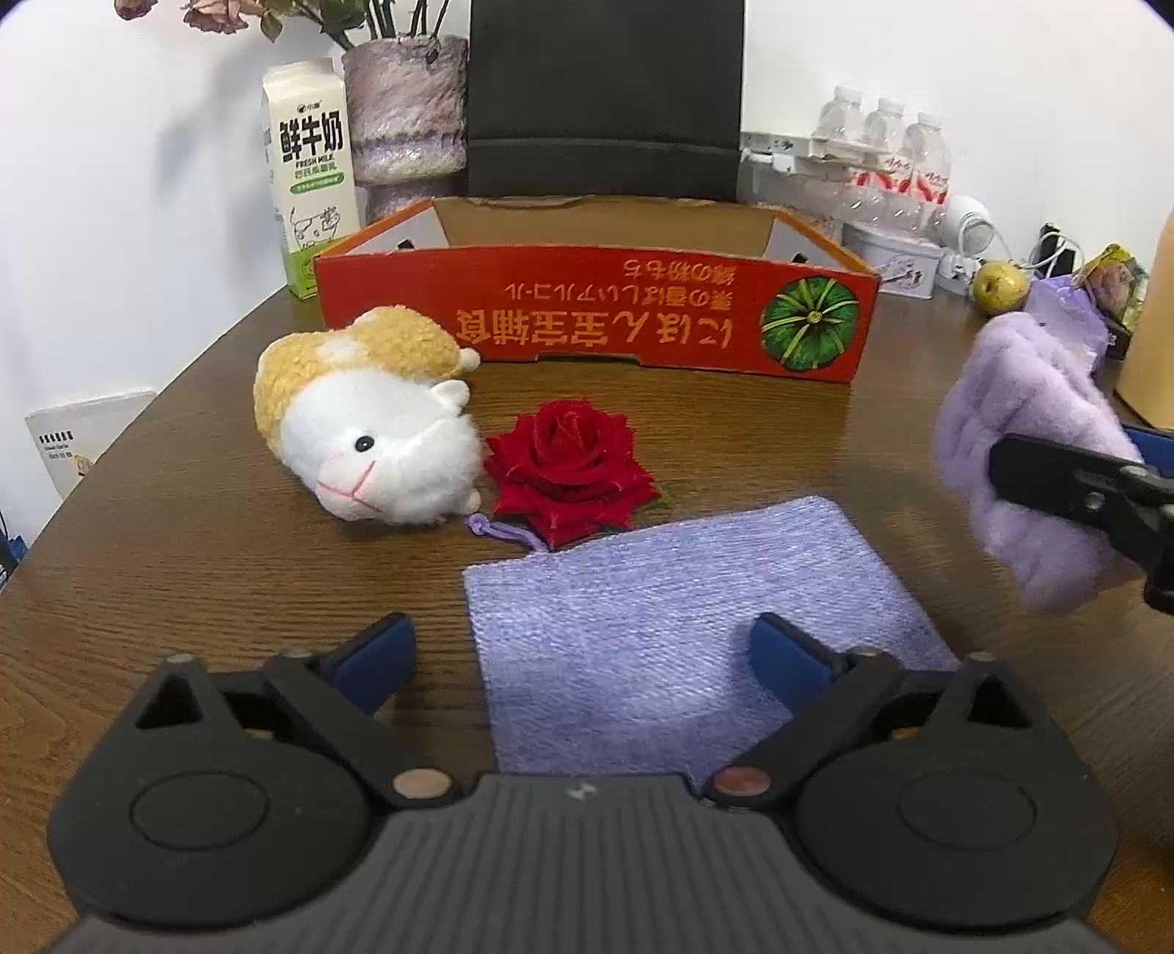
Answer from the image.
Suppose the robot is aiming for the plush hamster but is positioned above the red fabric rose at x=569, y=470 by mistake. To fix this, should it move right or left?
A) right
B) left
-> B
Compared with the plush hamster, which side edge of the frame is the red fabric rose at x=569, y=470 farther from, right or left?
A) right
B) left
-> B
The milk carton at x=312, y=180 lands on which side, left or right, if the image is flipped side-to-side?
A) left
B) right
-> B
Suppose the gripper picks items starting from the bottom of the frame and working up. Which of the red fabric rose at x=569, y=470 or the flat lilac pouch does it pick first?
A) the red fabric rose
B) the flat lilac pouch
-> B
